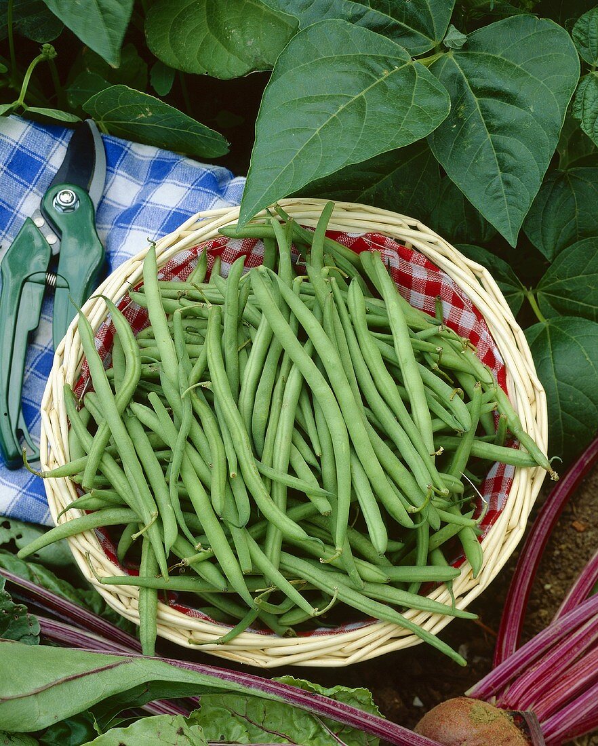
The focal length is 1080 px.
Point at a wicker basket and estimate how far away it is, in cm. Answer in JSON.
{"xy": [365, 631], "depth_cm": 60.8}
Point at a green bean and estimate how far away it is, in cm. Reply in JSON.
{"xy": [241, 433], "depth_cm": 58.9}
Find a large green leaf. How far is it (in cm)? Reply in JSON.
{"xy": [505, 114], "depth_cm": 62.7}
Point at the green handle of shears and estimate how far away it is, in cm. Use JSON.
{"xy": [73, 256], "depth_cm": 70.0}
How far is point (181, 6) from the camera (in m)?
0.712
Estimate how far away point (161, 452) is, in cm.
61.9
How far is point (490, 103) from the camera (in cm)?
63.2
